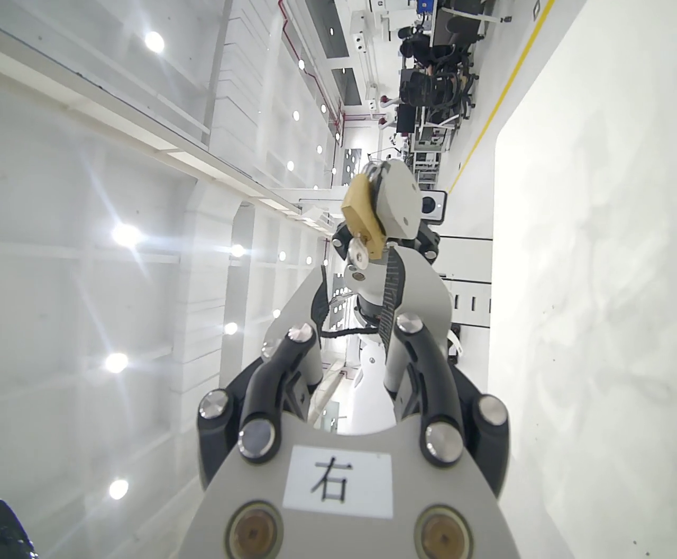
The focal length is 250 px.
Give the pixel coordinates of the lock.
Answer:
(362, 210)

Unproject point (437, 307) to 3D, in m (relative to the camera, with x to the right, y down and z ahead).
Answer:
(0.045, 0.019, 0.113)

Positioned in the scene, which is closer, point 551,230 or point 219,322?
point 551,230

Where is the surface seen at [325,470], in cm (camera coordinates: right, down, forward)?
(-0.3, 5.3, 6.3)

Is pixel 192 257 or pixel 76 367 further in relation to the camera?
pixel 192 257

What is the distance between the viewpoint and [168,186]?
369.1 cm

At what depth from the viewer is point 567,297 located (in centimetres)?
30.5

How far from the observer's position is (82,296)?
2768 millimetres

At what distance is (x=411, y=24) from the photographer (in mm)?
4966

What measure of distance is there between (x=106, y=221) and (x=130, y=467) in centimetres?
340.0

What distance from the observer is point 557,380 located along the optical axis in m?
0.31

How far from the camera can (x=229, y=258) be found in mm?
4791

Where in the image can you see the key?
[362, 252]

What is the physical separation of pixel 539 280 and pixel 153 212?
4350mm

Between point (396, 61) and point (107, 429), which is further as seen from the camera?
point (396, 61)

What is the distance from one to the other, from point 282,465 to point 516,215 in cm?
54.5

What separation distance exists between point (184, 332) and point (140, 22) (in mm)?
4297

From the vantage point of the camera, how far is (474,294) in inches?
78.59

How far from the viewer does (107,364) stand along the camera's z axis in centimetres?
300.5
